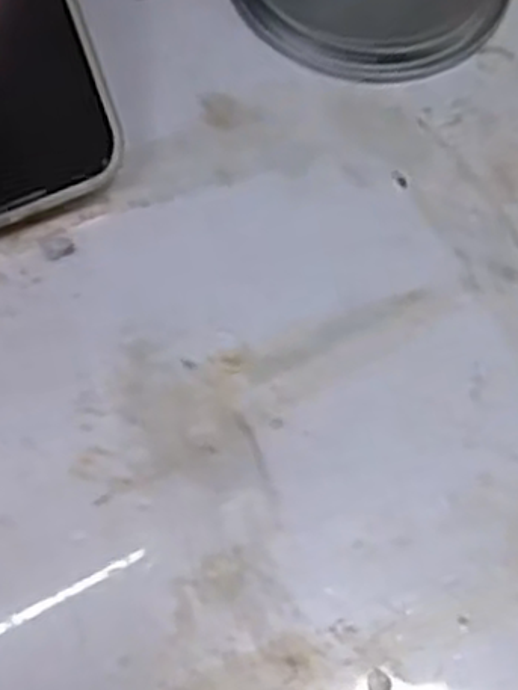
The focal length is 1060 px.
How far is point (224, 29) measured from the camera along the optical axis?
1.013ft

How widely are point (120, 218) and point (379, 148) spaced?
7.3 cm

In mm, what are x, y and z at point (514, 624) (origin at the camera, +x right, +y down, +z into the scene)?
(58, 64, 241)

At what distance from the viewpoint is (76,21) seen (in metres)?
0.27

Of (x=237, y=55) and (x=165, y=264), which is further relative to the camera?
(x=237, y=55)

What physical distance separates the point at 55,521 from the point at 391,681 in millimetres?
84

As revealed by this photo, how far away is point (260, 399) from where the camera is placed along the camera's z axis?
260 millimetres

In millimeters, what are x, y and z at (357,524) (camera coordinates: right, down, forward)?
(23, 42, 247)

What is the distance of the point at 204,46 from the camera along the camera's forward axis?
0.31 m

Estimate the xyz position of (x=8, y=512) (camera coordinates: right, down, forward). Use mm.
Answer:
(-57, 38, 238)

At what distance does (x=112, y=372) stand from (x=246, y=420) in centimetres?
3.5

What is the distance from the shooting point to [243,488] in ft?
0.82

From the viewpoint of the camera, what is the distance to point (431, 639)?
0.24 metres

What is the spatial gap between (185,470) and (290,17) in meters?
0.14

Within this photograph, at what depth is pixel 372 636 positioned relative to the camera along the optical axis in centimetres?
23.5

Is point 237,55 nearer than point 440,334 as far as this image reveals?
No

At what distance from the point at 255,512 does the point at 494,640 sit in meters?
0.06

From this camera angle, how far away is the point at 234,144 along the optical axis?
0.957 ft

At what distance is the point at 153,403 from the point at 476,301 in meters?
0.09

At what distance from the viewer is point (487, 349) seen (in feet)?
0.89
